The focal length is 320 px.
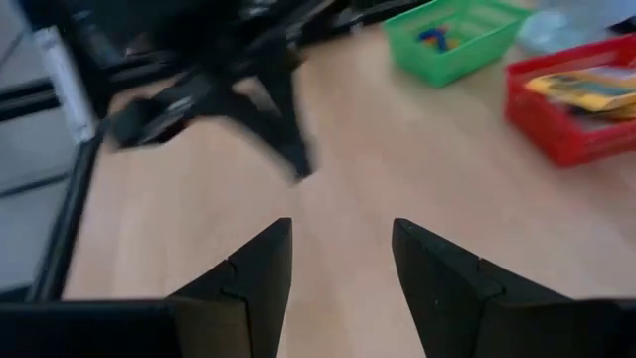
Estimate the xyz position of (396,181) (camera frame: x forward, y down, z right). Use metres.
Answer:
(0.322, 0.004, 0.079)

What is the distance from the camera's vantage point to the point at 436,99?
0.395 metres

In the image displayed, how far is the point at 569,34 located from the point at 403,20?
211mm

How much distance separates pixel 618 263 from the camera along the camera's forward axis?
9.62 inches

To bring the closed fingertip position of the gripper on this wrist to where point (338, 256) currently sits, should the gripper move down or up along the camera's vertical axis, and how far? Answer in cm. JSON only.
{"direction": "down", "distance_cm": 4.9}

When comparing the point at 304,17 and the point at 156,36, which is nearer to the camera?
the point at 156,36

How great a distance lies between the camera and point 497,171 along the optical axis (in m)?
0.314

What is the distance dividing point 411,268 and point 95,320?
7.7cm

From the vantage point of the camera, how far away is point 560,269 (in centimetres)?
24.6

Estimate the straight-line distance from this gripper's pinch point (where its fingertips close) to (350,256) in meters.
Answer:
0.175

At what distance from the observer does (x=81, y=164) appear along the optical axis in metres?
0.400

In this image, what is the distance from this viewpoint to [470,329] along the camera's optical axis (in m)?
0.065

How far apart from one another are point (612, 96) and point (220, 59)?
0.317 m

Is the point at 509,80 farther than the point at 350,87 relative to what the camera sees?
No

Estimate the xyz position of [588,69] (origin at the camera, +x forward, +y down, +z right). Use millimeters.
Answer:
(329, -112, 280)

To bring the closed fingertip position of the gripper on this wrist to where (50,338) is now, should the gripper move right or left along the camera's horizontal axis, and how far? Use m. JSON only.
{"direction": "left", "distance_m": 0.040}

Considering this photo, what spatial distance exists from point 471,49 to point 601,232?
0.236m

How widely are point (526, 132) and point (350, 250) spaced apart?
0.224 m

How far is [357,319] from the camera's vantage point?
0.797 feet

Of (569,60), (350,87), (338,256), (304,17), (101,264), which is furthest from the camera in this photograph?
(350,87)

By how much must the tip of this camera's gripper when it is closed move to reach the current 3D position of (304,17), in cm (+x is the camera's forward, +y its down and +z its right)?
(7.6, -11.1, -1.7)

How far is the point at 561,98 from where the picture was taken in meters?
0.286

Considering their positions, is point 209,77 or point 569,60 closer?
point 209,77

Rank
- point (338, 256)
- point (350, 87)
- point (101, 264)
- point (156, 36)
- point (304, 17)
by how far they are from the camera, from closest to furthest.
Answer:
point (156, 36)
point (304, 17)
point (338, 256)
point (101, 264)
point (350, 87)

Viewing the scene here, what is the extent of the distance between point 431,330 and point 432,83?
37.8cm

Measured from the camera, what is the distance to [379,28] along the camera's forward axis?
1.735ft

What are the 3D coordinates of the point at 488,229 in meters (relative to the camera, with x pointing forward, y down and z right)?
(0.276, 0.044, 0.148)
